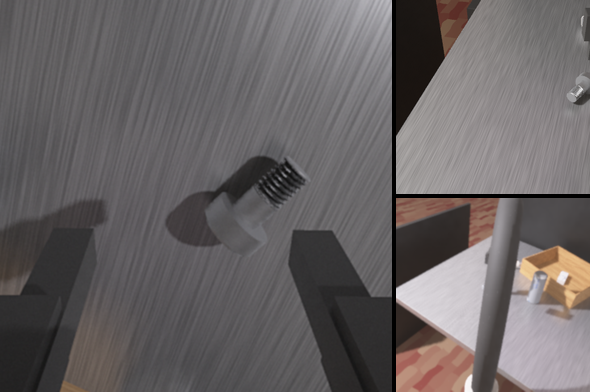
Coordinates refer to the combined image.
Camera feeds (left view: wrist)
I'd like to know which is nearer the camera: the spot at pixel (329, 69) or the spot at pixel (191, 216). spot at pixel (329, 69)
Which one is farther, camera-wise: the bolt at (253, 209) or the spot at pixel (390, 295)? spot at pixel (390, 295)
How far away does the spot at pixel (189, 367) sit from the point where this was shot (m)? 0.324
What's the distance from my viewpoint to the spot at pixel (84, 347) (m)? 0.312
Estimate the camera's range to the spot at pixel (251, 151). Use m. 0.247
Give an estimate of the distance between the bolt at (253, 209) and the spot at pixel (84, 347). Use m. 0.173
